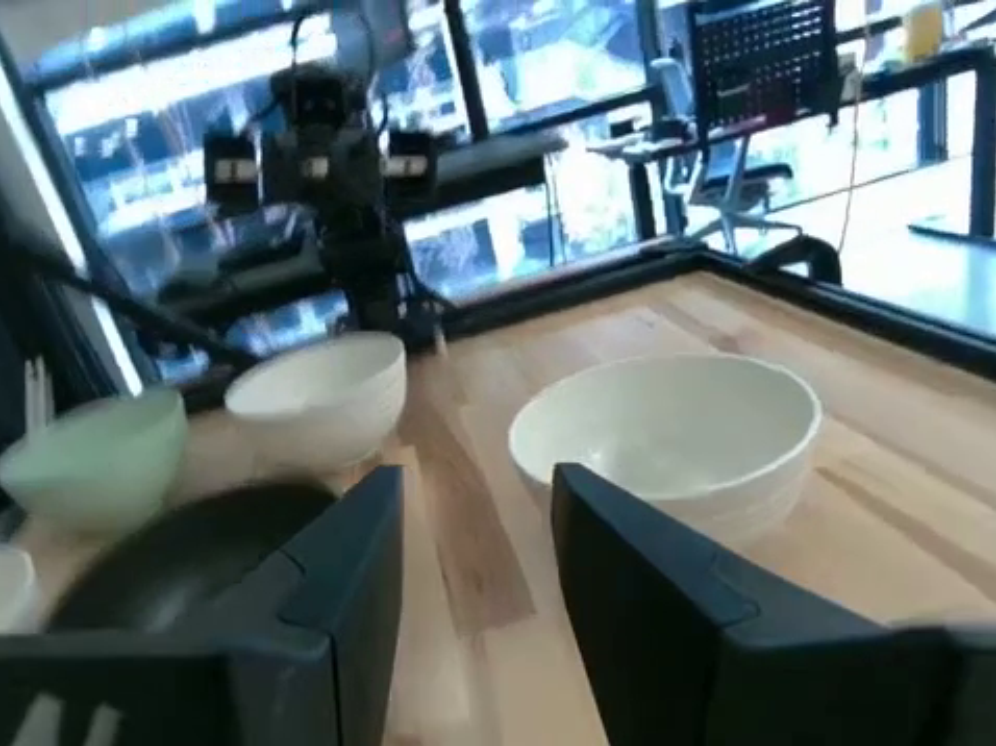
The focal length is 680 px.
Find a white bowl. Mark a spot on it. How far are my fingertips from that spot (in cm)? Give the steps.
Where the fingertips would meet: pixel (485, 494), depth ≈ 10.9 cm
White bowl: pixel (305, 424), depth ≈ 49.4 cm
Forward = object depth − fingertip depth = 49.4 − 10.9 = 38.5 cm
Right of the fingertips ≈ -9.4 cm
Down from the fingertips ≈ 1.4 cm
Straight-line distance = √(forward² + right² + down²) = √(38.5² + (-9.4)² + 1.4²) = 39.7 cm
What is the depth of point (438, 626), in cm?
35.6
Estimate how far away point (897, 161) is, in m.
3.557
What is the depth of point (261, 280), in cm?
112.4
